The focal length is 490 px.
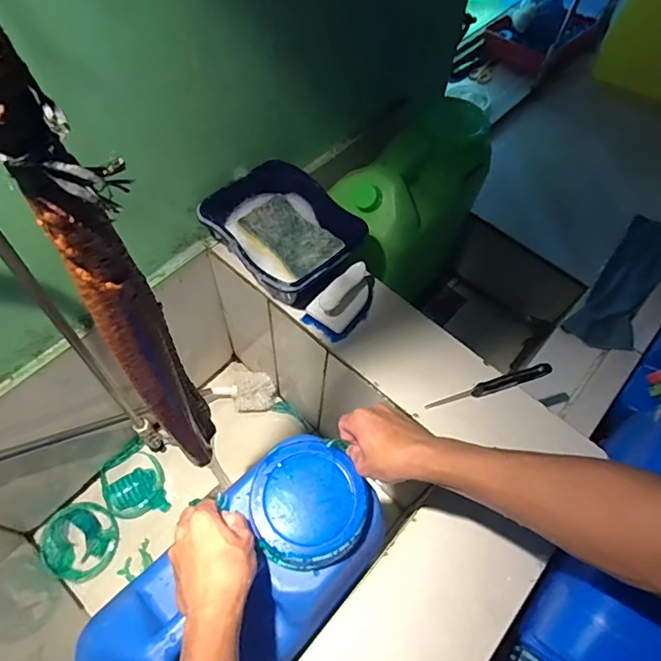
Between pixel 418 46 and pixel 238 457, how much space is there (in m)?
0.847

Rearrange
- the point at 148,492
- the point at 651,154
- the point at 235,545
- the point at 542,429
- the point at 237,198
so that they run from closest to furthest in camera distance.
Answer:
the point at 235,545, the point at 542,429, the point at 237,198, the point at 148,492, the point at 651,154

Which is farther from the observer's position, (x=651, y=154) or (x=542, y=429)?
(x=651, y=154)

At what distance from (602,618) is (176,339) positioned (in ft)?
2.639

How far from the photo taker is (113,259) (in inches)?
11.22

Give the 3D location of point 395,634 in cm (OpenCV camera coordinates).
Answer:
(6.8, 31.7, 51.3)

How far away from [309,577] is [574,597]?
0.846 ft

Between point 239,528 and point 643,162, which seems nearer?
point 239,528

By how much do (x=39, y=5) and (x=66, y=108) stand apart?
0.086 m

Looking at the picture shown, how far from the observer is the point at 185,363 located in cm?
100.6

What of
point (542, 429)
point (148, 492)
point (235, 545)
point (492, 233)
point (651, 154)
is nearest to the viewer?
point (235, 545)

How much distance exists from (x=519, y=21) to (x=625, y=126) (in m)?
0.402

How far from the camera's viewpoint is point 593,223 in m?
1.128

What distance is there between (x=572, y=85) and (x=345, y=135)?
70.5 cm

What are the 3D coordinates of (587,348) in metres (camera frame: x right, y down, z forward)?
(0.461, 0.033, 0.879)

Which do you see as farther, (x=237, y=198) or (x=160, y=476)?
(x=160, y=476)

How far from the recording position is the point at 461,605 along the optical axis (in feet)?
1.714

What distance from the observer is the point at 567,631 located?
1.500 feet

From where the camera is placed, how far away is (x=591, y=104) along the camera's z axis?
121.6 centimetres

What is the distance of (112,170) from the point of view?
23.2cm

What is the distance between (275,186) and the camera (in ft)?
2.409

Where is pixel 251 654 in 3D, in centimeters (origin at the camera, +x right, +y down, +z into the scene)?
(-7.7, 31.8, 48.2)

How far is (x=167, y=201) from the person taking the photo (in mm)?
663
